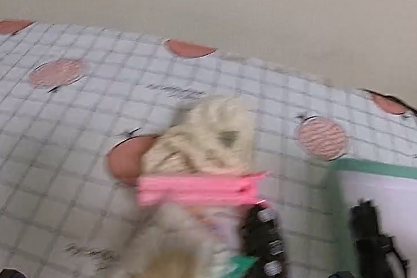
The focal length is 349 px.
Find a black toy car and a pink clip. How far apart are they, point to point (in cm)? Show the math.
Black toy car: at (264, 252), depth: about 23.9 cm
Pink clip: at (199, 190), depth: about 25.9 cm
Gap in the image plane: about 6.4 cm
Depth gap = 25.9 - 23.9 = 2.0 cm
Total distance = sqrt(gap in the image plane^2 + depth gap^2) = sqrt(6.4^2 + 2.0^2) = 6.7 cm
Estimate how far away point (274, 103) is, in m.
0.39
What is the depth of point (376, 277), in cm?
23.6
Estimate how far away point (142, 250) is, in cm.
22.4
